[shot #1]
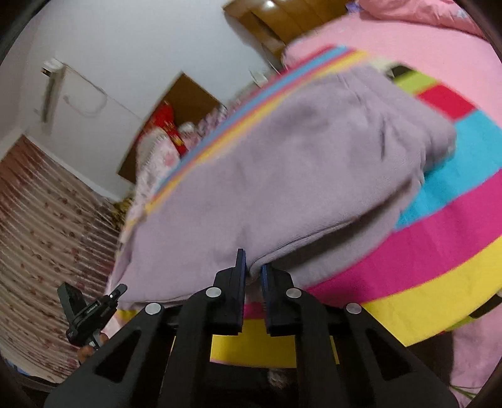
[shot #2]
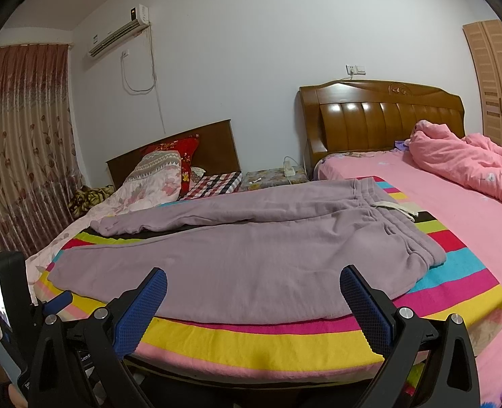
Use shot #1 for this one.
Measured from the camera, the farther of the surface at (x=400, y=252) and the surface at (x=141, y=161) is the surface at (x=141, y=161).
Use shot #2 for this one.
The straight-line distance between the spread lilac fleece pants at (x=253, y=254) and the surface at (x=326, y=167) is 1041 millimetres.
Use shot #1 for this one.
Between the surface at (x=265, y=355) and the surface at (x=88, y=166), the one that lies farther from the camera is the surface at (x=88, y=166).
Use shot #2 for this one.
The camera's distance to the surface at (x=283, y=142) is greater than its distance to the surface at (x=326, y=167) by 454 millimetres.
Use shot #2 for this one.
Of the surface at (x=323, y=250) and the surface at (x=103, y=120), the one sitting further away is the surface at (x=103, y=120).
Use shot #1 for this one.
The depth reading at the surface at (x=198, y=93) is 1373 millimetres.
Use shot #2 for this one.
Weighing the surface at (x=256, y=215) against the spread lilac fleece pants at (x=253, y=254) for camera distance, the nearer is the spread lilac fleece pants at (x=253, y=254).
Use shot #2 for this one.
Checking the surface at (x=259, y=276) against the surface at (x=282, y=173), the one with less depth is the surface at (x=259, y=276).
